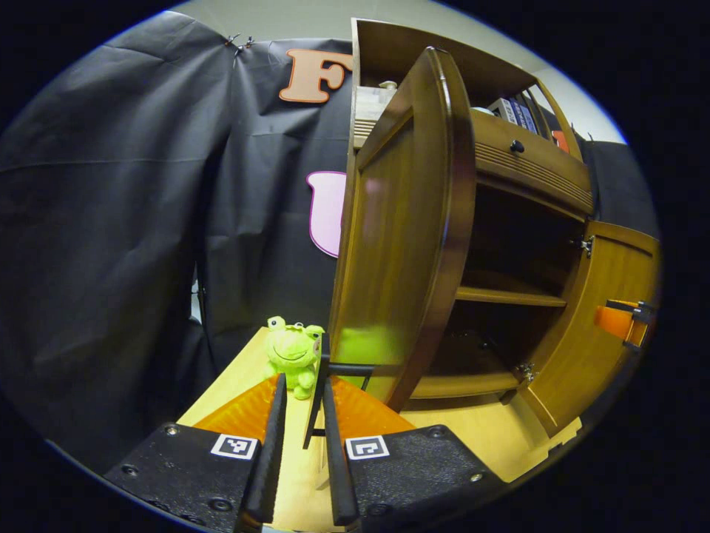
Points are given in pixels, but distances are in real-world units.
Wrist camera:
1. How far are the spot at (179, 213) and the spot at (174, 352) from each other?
47.4 cm
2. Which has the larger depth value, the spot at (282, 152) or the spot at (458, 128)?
The spot at (282, 152)
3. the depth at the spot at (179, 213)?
39.5 cm
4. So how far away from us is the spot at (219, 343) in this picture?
64.9 cm
